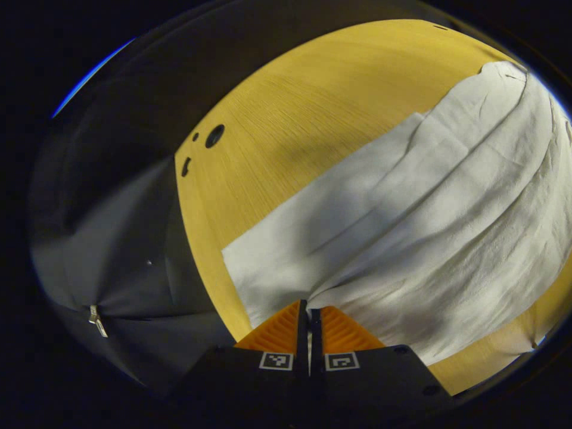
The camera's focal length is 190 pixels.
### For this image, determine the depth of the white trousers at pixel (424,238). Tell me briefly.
Approximately 10.0 centimetres.

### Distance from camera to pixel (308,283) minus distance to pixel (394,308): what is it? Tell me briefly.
by 4.2 centimetres

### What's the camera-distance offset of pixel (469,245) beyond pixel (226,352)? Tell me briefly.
I'd say 2.1 centimetres.

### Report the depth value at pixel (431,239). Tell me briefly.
That's 9.7 centimetres.

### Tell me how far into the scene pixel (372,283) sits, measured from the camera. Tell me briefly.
11.1 centimetres from the camera.

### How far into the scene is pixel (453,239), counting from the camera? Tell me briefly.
8.8 centimetres, roughly.

